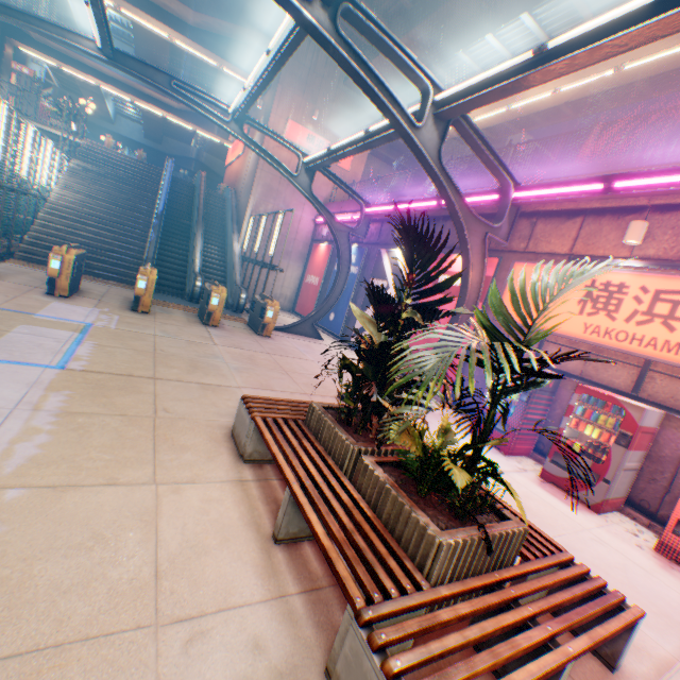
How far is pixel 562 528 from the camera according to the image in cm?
513

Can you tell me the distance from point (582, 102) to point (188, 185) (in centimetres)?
2328

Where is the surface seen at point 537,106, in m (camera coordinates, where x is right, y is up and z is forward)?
(9.82, 11.62, 16.94)

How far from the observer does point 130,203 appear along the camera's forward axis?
17406mm

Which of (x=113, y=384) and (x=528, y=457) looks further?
(x=528, y=457)

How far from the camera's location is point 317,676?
2.23 meters

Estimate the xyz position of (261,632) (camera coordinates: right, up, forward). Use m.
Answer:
(-0.55, -2.06, 2.40)

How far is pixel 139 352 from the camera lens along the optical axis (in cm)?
705

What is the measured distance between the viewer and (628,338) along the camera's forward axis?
22.0ft

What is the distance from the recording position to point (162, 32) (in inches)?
697

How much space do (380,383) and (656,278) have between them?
6376 millimetres

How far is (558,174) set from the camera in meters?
8.82

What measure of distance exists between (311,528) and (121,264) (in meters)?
15.9

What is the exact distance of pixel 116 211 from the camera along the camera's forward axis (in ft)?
54.6

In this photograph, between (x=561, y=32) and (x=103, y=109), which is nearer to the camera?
(x=561, y=32)

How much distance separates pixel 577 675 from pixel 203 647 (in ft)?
9.88

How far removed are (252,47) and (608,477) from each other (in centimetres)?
2485

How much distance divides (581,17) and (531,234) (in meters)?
11.3

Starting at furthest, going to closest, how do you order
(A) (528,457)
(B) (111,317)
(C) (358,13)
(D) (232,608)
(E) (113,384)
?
1. (B) (111,317)
2. (A) (528,457)
3. (C) (358,13)
4. (E) (113,384)
5. (D) (232,608)

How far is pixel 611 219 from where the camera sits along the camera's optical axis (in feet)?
24.8

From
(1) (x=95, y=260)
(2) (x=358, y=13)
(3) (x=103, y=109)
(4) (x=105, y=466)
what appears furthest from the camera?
(3) (x=103, y=109)

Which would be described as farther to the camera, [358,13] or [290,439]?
[358,13]

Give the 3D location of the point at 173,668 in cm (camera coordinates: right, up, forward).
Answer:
(-100, -198, 205)
